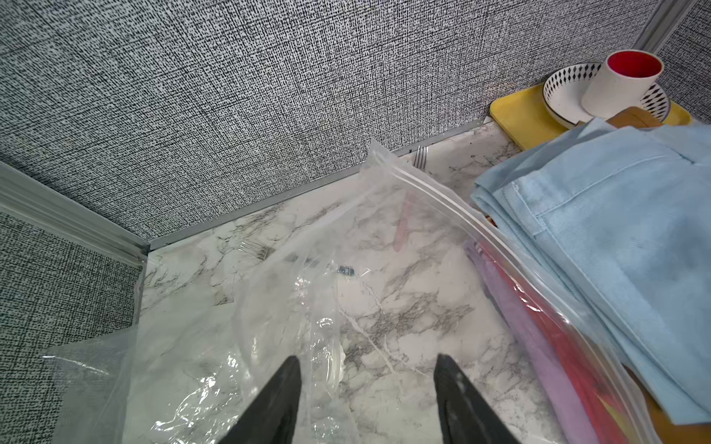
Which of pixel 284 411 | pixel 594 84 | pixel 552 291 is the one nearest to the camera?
pixel 284 411

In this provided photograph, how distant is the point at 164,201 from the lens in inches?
18.99

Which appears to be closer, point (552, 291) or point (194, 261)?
point (552, 291)

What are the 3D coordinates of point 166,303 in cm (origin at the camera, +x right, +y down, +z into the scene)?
(-34.5, 12.8, 43.4)

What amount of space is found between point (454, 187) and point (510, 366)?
28.2 cm

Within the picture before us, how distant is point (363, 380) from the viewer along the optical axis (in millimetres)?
343

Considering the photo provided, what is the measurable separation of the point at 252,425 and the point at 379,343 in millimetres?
326

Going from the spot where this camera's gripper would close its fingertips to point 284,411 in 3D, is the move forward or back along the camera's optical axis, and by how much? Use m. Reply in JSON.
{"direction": "back", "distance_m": 0.018}

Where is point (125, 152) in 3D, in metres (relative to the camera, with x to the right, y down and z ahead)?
(-0.387, -0.113, 0.404)

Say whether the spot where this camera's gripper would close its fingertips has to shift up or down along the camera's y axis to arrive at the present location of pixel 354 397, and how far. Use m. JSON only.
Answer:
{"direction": "down", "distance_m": 0.167}

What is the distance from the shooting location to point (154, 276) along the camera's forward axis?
0.464 m

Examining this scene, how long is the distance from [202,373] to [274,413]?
40.8 centimetres

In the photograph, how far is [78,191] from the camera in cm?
42.3

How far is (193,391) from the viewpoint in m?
0.364

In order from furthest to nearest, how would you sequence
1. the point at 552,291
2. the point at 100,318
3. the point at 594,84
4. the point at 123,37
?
the point at 594,84 → the point at 100,318 → the point at 123,37 → the point at 552,291

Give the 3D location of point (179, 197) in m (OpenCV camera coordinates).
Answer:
(-0.359, -0.053, 0.485)

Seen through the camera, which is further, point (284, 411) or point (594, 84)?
point (594, 84)

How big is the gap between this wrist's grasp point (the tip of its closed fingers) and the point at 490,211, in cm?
20.8

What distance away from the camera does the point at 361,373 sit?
0.348 metres

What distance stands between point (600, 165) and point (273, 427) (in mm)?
289

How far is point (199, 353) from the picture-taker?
387 millimetres

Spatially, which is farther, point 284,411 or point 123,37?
point 123,37

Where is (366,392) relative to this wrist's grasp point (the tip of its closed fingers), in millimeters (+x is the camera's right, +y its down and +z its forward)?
(5, 161, 241)

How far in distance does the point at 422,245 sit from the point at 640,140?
0.270 meters

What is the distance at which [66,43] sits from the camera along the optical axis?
29.6 centimetres

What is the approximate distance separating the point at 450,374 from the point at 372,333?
1.010 ft

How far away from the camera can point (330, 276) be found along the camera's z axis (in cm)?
41.8
